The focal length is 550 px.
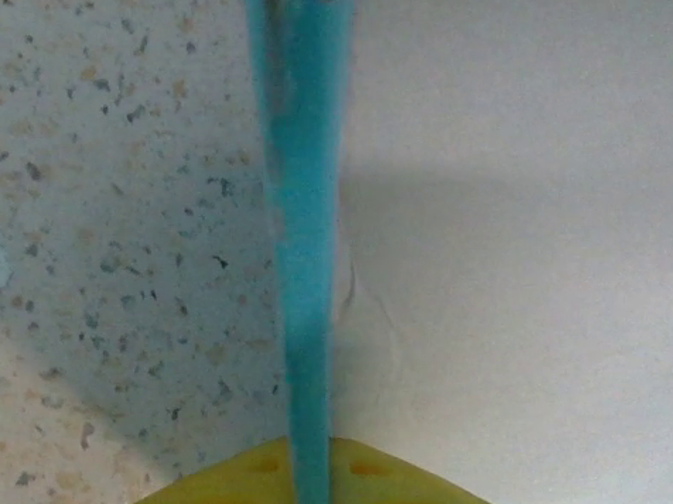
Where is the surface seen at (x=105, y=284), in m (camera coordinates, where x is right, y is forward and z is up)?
(-0.045, 0.105, -0.006)

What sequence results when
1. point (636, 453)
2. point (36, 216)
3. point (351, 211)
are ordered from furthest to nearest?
point (636, 453), point (351, 211), point (36, 216)

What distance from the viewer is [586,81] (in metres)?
0.15

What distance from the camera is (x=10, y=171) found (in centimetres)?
10.0

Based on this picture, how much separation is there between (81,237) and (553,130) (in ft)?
0.38

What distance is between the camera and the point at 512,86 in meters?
0.14

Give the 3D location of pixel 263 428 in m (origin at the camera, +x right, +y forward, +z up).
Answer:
(-0.015, 0.115, -0.038)

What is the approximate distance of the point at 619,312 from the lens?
15.1cm

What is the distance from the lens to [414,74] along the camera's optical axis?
132 mm

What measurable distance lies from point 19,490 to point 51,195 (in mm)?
57

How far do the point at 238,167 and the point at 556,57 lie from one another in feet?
0.29

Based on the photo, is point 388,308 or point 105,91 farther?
point 388,308

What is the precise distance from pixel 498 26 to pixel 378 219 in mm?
57

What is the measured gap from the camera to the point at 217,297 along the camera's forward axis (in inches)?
4.41

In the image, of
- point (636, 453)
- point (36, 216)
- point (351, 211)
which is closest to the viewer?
point (36, 216)

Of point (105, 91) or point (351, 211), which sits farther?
point (351, 211)

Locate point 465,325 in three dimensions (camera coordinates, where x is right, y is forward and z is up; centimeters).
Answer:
(3.3, 14.0, -1.9)

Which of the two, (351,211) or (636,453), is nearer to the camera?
(351,211)

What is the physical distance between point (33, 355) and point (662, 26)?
17.7 cm

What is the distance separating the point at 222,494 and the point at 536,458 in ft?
0.34

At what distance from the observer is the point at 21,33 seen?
10.1 cm

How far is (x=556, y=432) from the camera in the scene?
14.7 centimetres

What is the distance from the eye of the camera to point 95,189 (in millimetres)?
105
